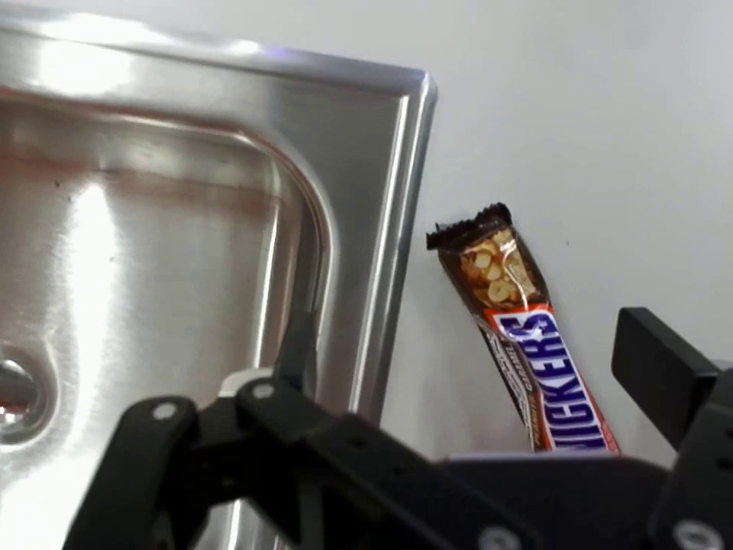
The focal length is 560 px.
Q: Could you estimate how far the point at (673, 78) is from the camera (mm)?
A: 217 millimeters
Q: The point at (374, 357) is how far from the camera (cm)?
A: 24 centimeters
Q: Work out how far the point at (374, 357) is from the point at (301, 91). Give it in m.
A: 0.11 meters
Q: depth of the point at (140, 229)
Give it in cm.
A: 34 centimeters
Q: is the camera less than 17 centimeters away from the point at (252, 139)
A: no
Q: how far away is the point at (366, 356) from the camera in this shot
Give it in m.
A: 0.24 meters
